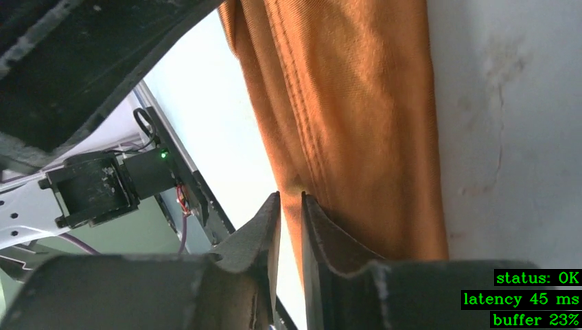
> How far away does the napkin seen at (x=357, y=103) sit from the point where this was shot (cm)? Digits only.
9.8
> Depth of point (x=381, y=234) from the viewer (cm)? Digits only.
11.2
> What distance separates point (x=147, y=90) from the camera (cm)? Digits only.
44.6
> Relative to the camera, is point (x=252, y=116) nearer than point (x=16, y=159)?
no
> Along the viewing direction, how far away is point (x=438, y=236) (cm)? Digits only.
9.5
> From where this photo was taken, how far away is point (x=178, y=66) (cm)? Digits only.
27.1
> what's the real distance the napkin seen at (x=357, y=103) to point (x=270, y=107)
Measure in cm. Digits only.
5.2
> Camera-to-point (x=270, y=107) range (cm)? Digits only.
13.8
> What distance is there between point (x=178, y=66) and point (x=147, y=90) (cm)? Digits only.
21.1
